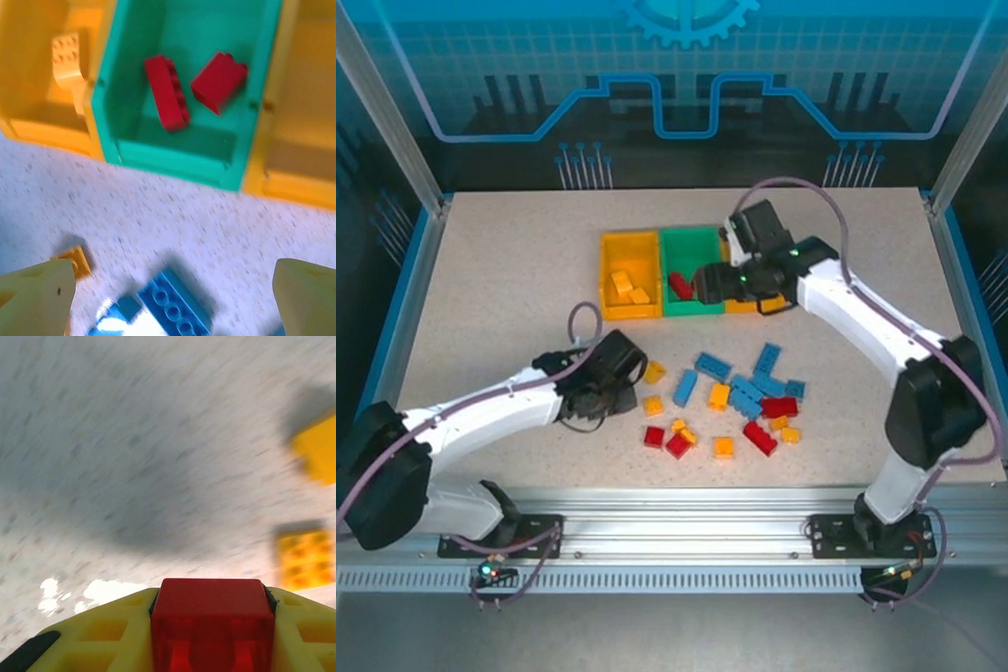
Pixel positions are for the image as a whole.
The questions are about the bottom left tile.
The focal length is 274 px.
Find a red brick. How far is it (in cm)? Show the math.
Pixel: (212, 626)
Opposite edges: (150, 625), (274, 625)
Apparent size = 274 - 150 = 124 px
Actual size ~ 3.1 cm
Distance = focal length * actual size / apparent size = 274 * 3.1 / 124 = 6.8 cm
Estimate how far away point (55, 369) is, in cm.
12.5
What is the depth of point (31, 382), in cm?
12.4
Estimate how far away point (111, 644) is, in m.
0.06
